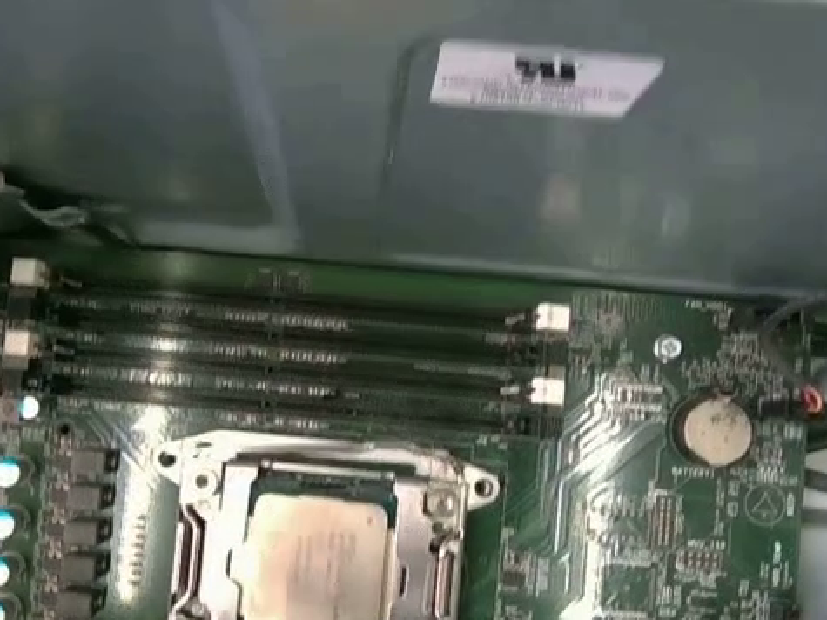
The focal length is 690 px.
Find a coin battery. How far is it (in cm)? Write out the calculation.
Position in the image: (709, 429)
Edges: (674, 431), (754, 431)
Span in pixels = 754 - 674 = 80 px
True span: about 2.3 cm
Depth = focal length * true span / span in pixels = 690 * 2.3 / 80 = 19.8 cm
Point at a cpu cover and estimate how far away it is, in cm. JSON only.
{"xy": [192, 559], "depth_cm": 20.0}
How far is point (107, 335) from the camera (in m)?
0.205
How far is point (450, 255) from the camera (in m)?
0.197
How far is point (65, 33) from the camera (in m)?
0.100
